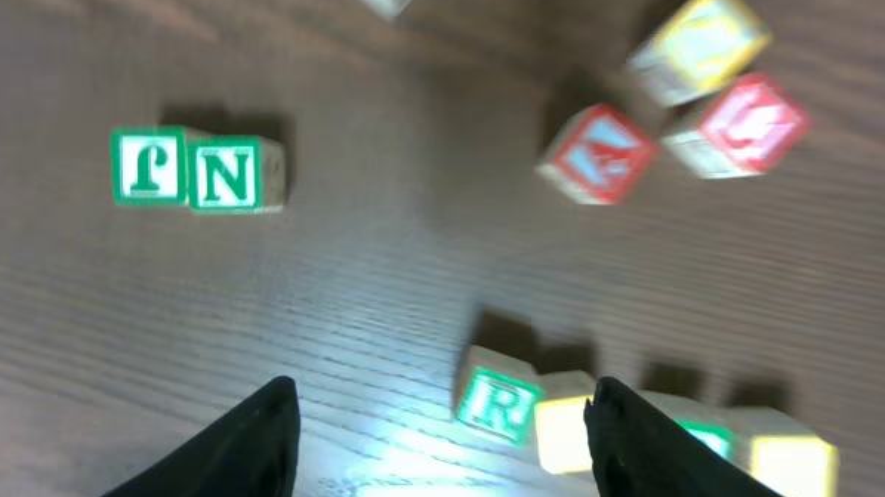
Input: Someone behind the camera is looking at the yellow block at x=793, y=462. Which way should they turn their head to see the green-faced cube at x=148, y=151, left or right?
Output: left
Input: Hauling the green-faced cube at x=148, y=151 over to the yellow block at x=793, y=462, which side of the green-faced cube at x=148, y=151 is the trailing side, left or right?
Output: left
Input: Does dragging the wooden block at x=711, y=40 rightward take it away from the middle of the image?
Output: yes
